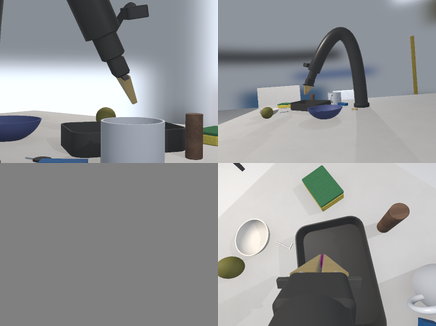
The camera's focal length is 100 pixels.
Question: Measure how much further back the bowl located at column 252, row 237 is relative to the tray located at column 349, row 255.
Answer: 59 mm.

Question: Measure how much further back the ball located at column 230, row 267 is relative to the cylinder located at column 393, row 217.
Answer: 76 mm.

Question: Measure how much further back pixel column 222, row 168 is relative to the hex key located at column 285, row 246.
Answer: 1063 mm.

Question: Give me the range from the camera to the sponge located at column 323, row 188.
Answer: 262 mm.

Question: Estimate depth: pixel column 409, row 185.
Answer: 250 mm.

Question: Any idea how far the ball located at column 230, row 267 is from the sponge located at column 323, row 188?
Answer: 299 mm.

